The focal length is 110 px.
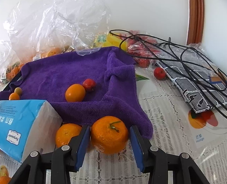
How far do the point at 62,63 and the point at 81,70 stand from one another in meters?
0.09

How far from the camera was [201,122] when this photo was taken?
0.13 m

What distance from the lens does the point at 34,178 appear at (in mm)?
34

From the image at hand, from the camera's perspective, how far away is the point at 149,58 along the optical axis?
221 mm

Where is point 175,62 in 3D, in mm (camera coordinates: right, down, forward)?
(150, -75, 225)

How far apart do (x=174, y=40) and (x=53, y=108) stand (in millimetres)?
537

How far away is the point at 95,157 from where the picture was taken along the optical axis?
0.12 m

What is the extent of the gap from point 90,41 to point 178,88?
24.1 centimetres

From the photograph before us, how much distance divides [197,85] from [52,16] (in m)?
0.39

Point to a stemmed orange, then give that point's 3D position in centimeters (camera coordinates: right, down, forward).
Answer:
(109, 137), at (-0.3, 4.1, 9.3)

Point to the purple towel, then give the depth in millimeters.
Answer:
(76, 72), 259 millimeters

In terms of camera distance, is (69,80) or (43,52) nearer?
(69,80)

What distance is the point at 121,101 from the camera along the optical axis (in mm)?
132

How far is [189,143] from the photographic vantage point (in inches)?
4.43

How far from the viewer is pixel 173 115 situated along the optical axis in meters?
0.15

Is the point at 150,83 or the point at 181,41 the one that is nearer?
the point at 150,83

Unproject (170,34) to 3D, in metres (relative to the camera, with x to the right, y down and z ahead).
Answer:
(0.262, -0.269, 0.393)

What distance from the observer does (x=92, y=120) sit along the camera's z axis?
0.14 m

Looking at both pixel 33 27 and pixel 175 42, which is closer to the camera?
pixel 33 27
